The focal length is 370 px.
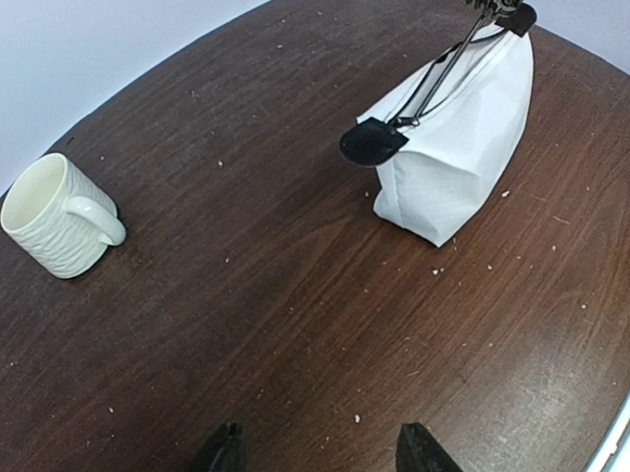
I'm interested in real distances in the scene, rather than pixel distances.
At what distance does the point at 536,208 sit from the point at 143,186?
15.20 inches

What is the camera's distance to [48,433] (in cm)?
23.3

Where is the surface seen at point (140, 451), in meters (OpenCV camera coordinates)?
(-0.133, 0.162, 0.222)

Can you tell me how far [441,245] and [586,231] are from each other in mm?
140

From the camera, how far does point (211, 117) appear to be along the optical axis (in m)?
0.40

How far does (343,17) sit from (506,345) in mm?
495

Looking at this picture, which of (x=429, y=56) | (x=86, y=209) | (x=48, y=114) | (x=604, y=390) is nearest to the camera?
(x=604, y=390)

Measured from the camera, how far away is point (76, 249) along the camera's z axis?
291 millimetres

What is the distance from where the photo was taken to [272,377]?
243mm

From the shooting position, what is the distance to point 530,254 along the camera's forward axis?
0.854 ft

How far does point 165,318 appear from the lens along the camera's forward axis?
0.28m

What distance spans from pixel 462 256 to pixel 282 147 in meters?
0.20

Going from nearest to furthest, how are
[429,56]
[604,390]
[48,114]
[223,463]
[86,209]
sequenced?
[223,463], [604,390], [86,209], [429,56], [48,114]

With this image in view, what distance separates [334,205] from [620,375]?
27.7 cm

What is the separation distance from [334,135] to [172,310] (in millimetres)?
224

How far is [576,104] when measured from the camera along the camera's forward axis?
343 mm

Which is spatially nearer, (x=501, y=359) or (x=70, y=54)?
(x=501, y=359)

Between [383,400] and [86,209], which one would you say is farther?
[86,209]

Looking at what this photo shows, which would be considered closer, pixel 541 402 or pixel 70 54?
pixel 541 402

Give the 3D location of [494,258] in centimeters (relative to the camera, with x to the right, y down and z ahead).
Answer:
(14.1, 1.7, 26.3)

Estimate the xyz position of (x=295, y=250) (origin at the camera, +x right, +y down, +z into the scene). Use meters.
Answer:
(-0.015, 0.011, 0.293)

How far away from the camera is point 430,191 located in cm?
23.6

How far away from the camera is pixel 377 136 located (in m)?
0.21
